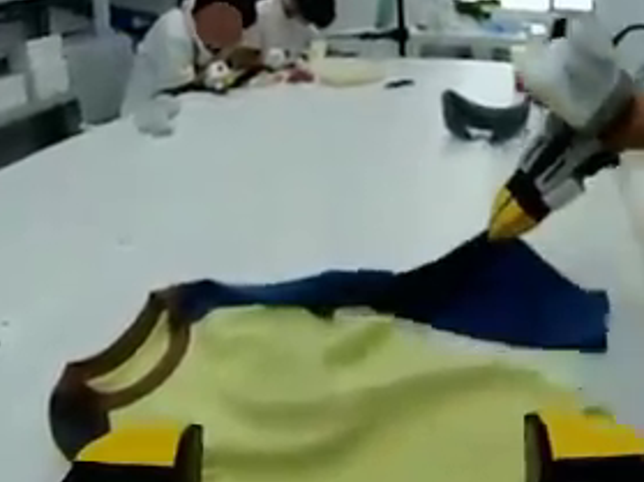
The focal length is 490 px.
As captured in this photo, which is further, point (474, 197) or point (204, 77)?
point (204, 77)

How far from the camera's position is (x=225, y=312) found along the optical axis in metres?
0.423

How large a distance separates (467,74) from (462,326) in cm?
130.0

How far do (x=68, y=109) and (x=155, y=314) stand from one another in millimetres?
2685

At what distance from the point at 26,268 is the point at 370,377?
1.500 feet

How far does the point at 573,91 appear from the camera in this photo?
310 millimetres

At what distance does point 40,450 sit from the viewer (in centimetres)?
29.2

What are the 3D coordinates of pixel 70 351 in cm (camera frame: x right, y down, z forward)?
(-22.9, 10.3, 39.5)

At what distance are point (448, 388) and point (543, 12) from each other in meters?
5.393

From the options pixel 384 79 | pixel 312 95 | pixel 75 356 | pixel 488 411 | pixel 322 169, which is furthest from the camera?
pixel 384 79

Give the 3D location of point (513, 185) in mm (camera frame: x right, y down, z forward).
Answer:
(165, -47, 398)

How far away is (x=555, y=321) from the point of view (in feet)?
1.224

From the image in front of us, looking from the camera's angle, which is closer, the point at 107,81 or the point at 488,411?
the point at 488,411

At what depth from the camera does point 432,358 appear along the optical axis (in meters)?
0.317

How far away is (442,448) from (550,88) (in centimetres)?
26.1

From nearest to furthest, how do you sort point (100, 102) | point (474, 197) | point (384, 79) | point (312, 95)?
point (474, 197), point (312, 95), point (384, 79), point (100, 102)

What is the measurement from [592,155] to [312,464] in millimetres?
301

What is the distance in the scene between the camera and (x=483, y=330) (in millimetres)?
380

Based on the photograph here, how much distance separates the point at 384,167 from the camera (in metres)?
0.753

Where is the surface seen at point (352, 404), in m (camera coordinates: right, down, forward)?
(0.017, 0.103, 0.295)

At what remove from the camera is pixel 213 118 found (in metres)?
1.125

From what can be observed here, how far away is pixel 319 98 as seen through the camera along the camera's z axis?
1250mm

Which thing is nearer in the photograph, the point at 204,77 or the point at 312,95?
the point at 312,95
